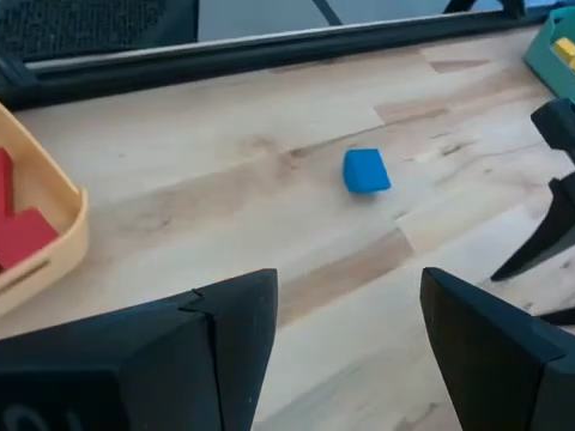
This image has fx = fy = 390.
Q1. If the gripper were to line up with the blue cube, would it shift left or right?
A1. For the blue cube, it's right.

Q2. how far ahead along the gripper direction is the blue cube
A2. 228 millimeters or so.

